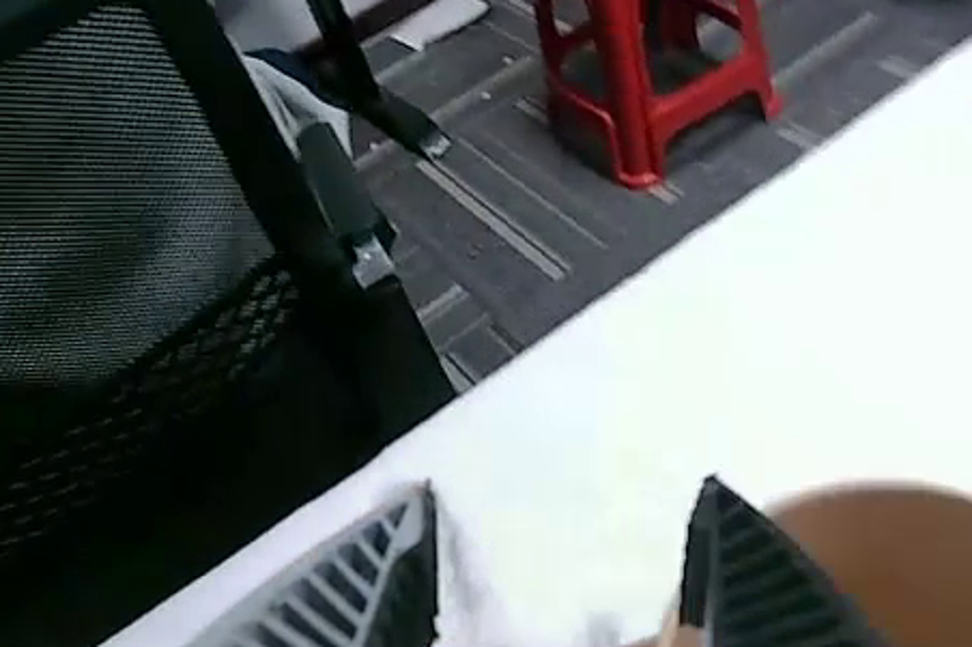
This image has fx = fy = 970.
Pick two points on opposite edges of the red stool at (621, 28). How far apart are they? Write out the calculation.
Physical span ≈ 36.6 cm
Edges: (540, 40), (758, 9)
Apparent span = √((758 - 540)² + (40 - 9)²) = 220 px
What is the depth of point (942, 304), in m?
0.45
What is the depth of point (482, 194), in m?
1.72
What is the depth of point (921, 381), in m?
0.43
